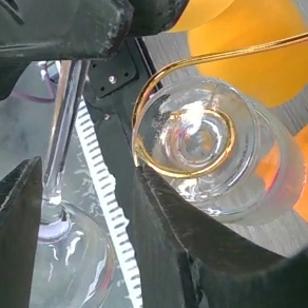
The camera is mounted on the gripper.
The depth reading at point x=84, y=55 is 103 mm.
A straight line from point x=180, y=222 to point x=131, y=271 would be 500 mm long.
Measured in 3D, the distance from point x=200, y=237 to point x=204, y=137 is 114 mm.
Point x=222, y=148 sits 196 mm from the camera.
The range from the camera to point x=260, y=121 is 199 mm.
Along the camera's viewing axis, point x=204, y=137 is 199 mm out.
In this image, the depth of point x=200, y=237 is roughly 87 mm.
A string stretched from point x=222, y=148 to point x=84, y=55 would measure 105 mm.
